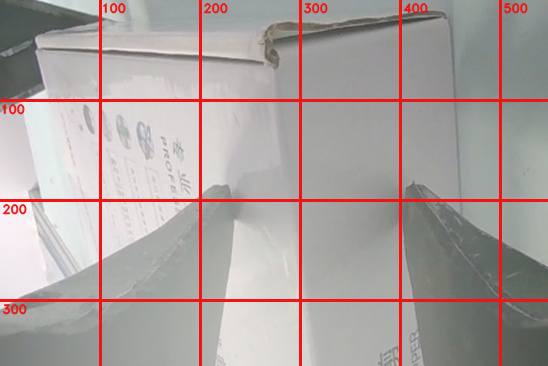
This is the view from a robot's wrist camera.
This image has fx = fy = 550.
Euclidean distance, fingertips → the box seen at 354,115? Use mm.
About 29 mm.

